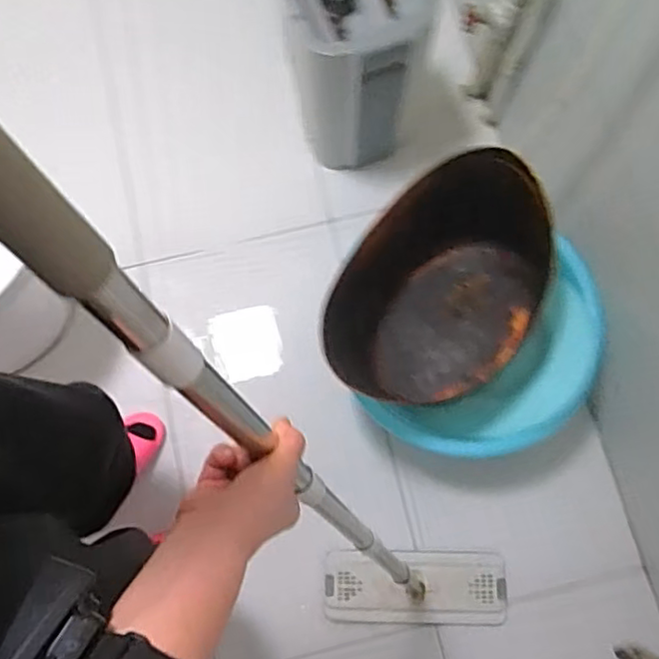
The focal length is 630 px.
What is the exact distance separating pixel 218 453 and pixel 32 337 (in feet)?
2.468

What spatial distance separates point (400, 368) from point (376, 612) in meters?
0.438

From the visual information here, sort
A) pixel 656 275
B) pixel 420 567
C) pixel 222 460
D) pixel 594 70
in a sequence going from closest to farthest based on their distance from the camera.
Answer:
pixel 222 460 < pixel 594 70 < pixel 656 275 < pixel 420 567

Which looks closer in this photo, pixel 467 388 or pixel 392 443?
pixel 467 388

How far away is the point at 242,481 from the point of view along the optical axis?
16.96 inches

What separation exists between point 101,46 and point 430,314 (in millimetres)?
1019

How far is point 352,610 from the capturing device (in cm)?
112.9

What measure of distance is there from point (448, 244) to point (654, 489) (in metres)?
0.538

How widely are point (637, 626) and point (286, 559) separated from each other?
24.33 inches

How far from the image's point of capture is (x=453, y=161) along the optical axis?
1033 mm

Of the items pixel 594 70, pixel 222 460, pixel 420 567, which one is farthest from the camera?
pixel 420 567

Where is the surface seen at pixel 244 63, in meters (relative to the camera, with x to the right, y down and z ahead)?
(-0.193, -0.602, 1.423)

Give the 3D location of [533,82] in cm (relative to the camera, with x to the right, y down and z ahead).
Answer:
(37.0, -44.7, 113.9)

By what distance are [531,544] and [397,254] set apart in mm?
594

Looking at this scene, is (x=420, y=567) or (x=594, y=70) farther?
(x=420, y=567)

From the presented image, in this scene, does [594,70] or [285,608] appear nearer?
[594,70]

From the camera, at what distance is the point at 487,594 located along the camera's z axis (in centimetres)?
111.6

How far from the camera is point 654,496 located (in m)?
0.980

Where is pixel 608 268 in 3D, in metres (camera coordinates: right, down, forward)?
(0.472, -0.104, 1.065)

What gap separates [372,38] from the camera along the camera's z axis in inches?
38.48

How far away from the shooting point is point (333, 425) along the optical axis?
1184 millimetres

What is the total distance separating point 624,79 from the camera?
2.527 feet

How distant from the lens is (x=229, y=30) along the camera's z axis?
1455mm
